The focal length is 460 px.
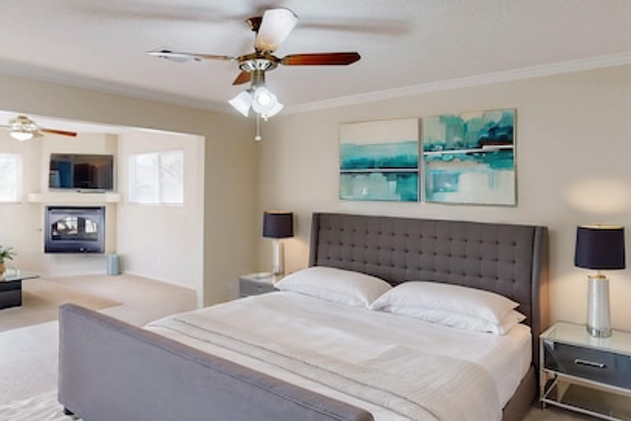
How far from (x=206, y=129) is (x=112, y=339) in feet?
10.1

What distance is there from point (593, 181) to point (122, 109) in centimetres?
413

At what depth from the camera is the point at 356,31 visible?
2.80 metres

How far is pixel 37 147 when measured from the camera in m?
7.82

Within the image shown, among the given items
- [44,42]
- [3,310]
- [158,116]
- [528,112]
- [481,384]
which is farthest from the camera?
[3,310]

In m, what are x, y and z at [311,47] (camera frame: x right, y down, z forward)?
(-0.03, -1.13, 3.10)

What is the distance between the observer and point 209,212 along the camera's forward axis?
16.9 feet

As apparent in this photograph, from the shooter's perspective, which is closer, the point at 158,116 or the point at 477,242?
the point at 477,242

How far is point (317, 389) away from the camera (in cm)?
226

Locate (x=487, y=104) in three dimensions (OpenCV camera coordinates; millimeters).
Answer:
(1466, -909, 3882)

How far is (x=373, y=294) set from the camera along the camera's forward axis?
3.93 metres

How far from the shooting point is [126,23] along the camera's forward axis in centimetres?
264

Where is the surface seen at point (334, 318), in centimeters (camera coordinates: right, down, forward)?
(14, 81, 354)

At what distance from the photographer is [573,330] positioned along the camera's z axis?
338cm

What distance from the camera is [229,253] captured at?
5.40 metres

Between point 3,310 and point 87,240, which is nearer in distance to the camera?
point 3,310

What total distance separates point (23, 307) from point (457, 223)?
17.2 ft

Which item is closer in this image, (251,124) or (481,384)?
(481,384)

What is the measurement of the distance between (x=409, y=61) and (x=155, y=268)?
217 inches

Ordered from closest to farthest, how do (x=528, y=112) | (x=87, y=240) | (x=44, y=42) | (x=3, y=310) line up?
(x=44, y=42)
(x=528, y=112)
(x=3, y=310)
(x=87, y=240)

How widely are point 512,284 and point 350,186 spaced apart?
1.81 metres

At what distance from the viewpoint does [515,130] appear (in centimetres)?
376

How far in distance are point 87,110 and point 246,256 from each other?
245 cm
